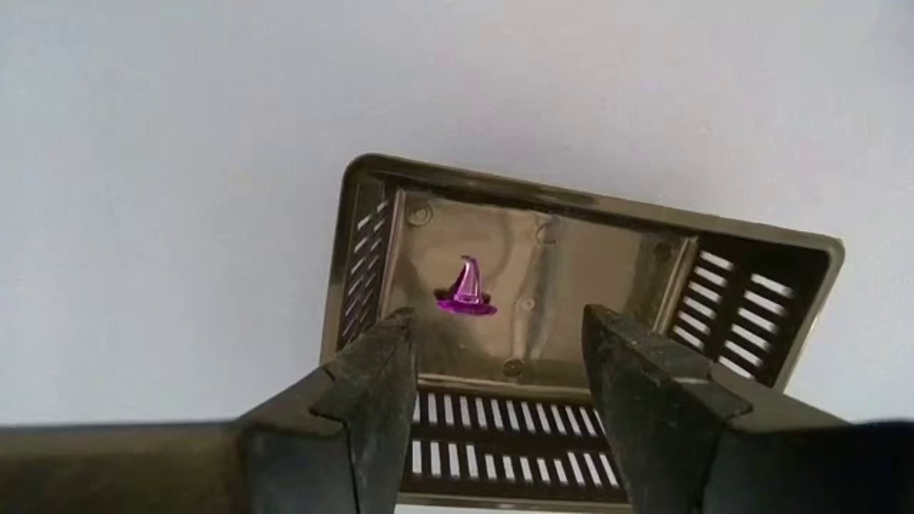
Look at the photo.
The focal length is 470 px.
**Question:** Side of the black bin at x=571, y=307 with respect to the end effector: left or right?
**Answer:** Right.

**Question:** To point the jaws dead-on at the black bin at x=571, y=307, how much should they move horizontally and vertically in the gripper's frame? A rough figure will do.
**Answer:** 0.04 m right / 0.03 m down.

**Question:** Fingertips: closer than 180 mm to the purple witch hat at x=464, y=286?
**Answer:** Yes.

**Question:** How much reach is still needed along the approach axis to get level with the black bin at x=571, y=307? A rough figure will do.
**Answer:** 0.08 m.

